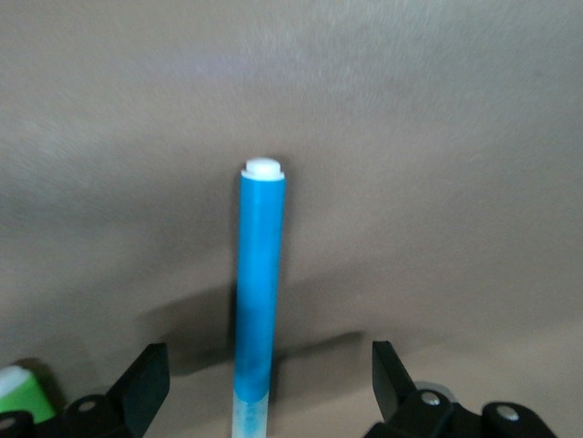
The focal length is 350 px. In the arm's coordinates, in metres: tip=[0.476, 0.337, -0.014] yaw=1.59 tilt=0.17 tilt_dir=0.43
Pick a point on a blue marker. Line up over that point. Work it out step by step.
Blue marker: pixel (261, 177)
Where the gripper would land: (270, 349)
Error right in the image ≈ 0.000 m
Error up in the image ≈ 0.083 m
Image right, in the arm's axes = (cos(yaw), sin(yaw)) = (cos(1.59), sin(1.59)) = (-0.019, 1.000)
Image up, in the arm's axes = (-sin(yaw), cos(yaw)) = (-1.000, -0.019)
Move = error right × image right + error up × image up = 0.000 × (-0.019, 1.000) + 0.083 × (-1.000, -0.019) = (-0.083, -0.002) m
New position = tip + move = (0.476, 0.337) + (-0.083, -0.002) = (0.393, 0.335) m
Length of the move = √((-0.083)² + (-0.002)²) = 0.083 m
Lined up already (within 0.02 m)? 0.083 ≥ 0.02, so no
